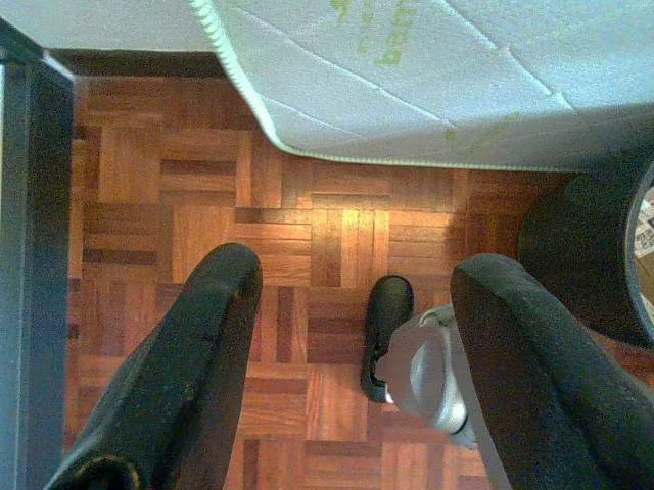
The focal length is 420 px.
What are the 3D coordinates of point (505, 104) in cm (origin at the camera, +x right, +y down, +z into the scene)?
(14.9, -11.6, 34.1)

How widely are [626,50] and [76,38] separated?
0.61m

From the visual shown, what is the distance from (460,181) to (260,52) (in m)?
0.47

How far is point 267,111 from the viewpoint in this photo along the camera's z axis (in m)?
0.38

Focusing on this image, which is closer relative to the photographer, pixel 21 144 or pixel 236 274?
pixel 236 274

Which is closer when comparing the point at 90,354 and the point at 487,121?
the point at 487,121

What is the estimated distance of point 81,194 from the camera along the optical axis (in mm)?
675

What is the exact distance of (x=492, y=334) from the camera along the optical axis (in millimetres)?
84

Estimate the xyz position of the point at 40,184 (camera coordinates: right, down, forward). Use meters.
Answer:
(-0.426, -0.090, 0.616)

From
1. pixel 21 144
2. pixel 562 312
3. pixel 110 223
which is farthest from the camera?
pixel 110 223

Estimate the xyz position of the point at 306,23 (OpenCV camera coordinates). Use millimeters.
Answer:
(-11, -122, 229)

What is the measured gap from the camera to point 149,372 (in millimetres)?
60

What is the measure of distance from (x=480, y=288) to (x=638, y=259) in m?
0.53

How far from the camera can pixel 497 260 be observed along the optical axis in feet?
0.31

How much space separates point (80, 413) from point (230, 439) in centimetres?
76.1

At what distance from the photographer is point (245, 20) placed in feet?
0.74

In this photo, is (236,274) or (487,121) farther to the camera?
(487,121)

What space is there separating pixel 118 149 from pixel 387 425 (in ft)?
2.05

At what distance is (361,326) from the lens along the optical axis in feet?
2.17

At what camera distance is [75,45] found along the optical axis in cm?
56.4

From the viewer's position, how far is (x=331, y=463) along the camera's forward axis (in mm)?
674

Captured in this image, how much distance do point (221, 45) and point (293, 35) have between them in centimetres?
4.6

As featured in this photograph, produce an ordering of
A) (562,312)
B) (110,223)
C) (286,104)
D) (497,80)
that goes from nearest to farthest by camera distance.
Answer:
(562,312)
(497,80)
(286,104)
(110,223)
